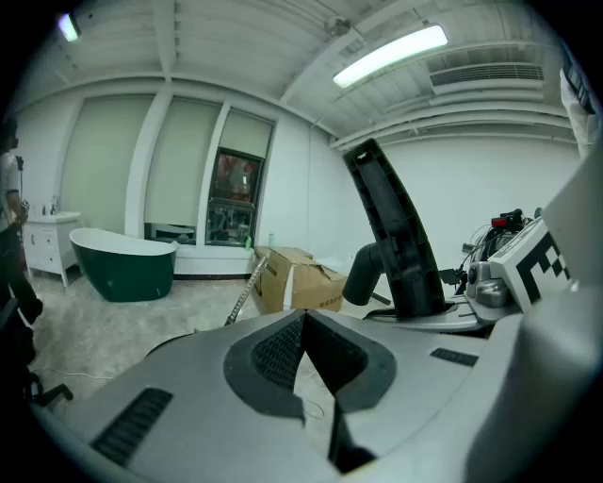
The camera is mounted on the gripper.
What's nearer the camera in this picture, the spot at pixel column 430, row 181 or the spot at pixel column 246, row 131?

The spot at pixel column 430, row 181.

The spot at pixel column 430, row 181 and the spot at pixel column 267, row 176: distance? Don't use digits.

Two hundred twenty-six centimetres.

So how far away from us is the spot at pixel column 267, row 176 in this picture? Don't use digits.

One hundred ninety-four centimetres.

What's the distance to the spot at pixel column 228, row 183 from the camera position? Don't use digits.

One hundred ninety centimetres.

